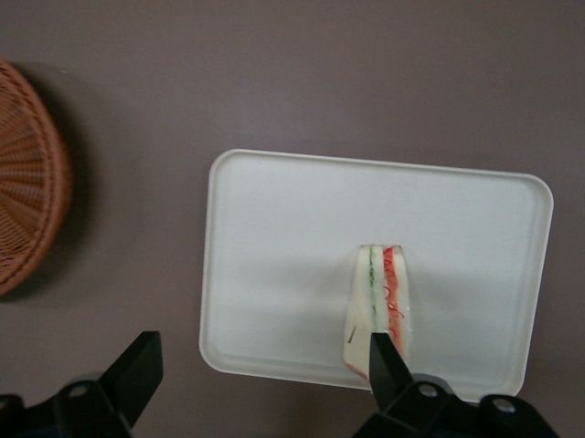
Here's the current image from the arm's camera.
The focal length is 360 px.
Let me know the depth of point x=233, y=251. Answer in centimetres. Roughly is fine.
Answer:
42
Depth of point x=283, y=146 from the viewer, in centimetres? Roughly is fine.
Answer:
40
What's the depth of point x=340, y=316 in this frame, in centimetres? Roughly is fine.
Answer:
42
